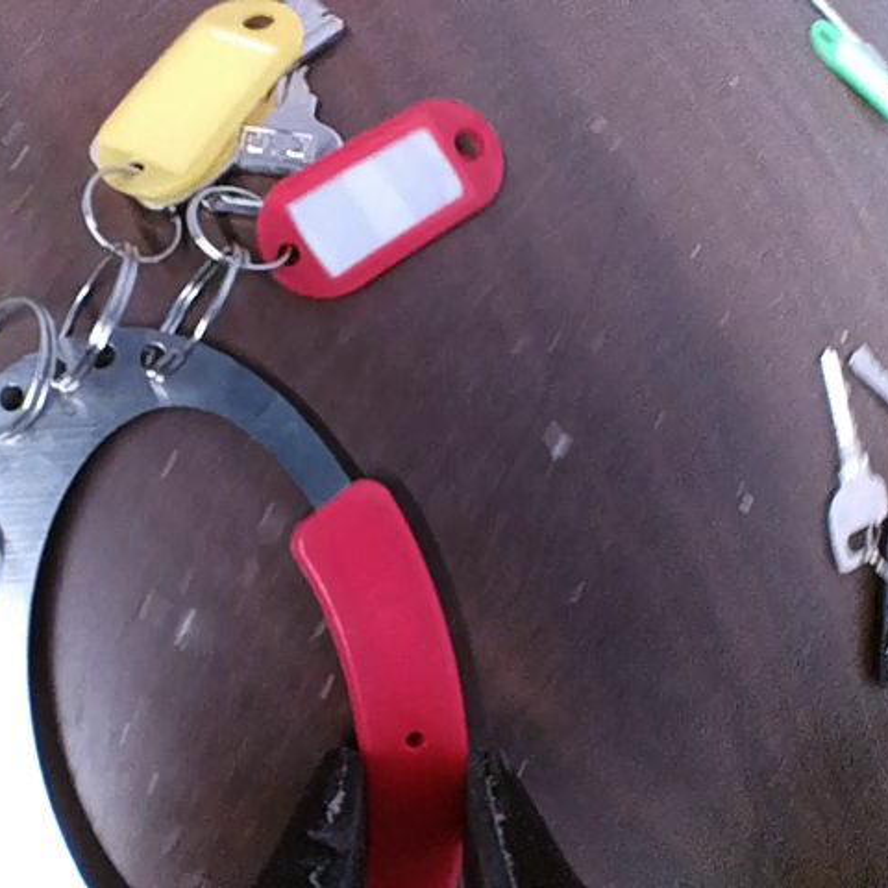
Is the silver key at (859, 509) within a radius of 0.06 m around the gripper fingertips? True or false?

False

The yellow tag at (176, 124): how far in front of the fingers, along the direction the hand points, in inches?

1.5 in

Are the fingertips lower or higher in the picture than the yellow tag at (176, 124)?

Lower

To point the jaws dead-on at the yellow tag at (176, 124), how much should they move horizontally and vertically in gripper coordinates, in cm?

Left: 3.9 cm / up: 9.8 cm

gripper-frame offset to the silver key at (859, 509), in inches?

Right: 4.3 in / up: 0.9 in / forward: 1.7 in

